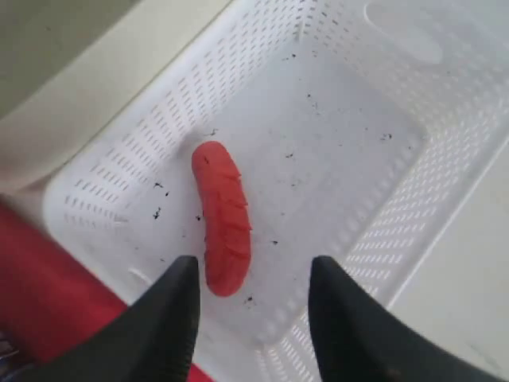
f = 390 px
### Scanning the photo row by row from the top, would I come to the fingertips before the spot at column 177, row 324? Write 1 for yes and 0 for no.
1

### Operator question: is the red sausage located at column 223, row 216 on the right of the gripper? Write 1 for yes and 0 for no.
0

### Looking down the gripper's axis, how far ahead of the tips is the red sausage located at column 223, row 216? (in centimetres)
~10.8 cm

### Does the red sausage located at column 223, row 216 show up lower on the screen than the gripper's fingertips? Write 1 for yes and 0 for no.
0

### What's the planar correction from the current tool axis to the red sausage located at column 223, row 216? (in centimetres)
1.8 cm left, 3.0 cm down

